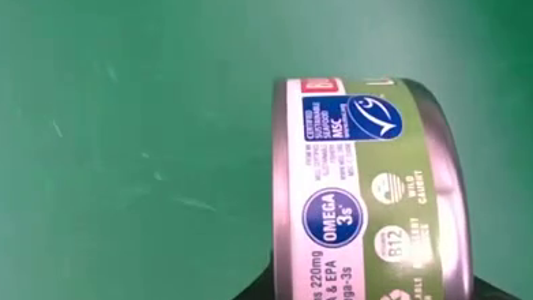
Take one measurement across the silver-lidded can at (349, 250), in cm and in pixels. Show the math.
Actual size ~ 3.5 cm
Edges: (274, 256), (469, 243)
Size in pixels = sqrt((469 - 274)**2 + (256 - 243)**2) = 195 px
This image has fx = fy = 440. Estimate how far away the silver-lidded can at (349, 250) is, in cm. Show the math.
Depth = focal length * actual size / size in pixels = 440 * 3.5 / 195 = 7.9 cm
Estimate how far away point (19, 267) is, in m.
0.206
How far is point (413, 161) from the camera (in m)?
0.081
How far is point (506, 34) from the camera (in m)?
0.207
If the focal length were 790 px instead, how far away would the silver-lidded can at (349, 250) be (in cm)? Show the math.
Depth = focal length * actual size / size in pixels = 790 * 3.5 / 195 = 14.2 cm
